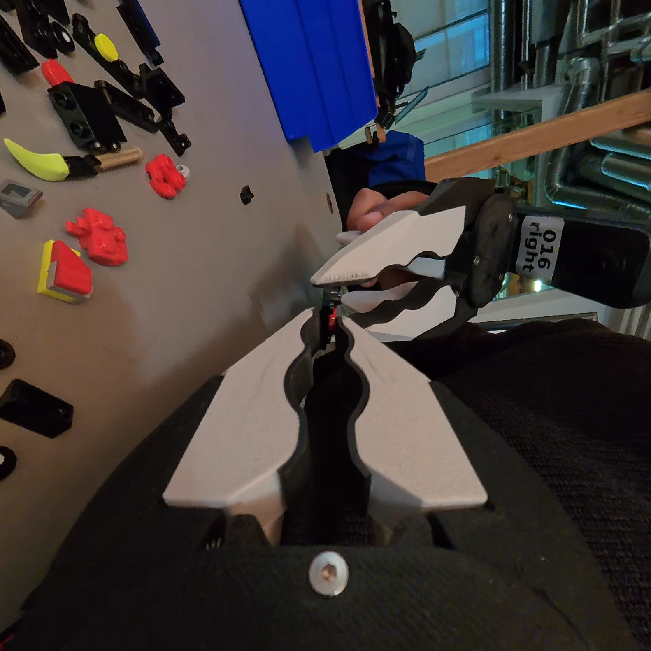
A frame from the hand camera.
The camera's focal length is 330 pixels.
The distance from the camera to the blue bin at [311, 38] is 0.325m.
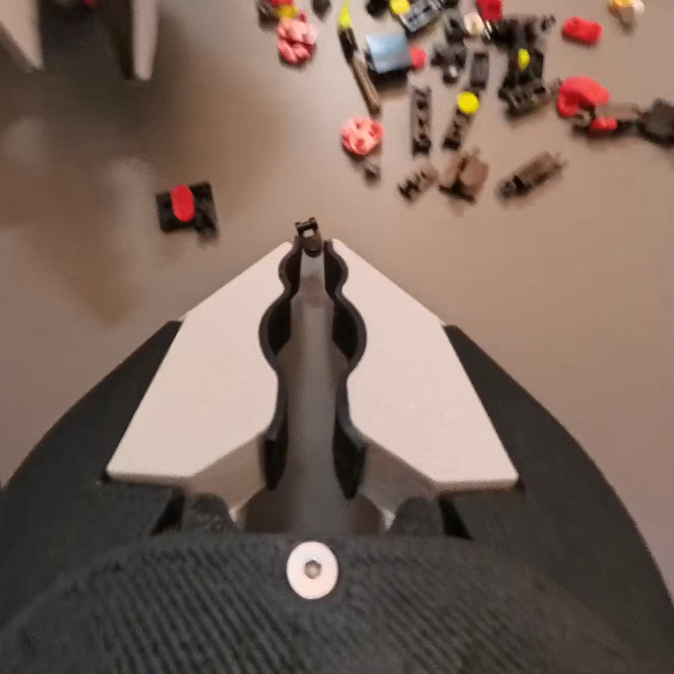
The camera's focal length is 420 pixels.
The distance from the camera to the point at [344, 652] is 0.049m.
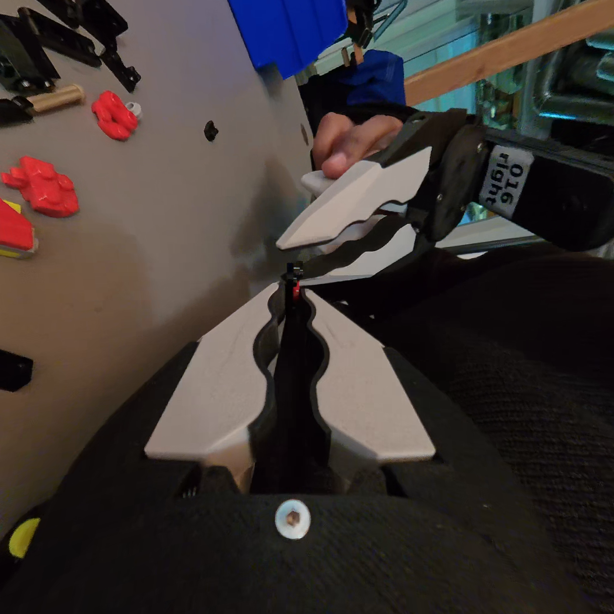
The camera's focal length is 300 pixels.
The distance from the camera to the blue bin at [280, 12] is 0.293m.
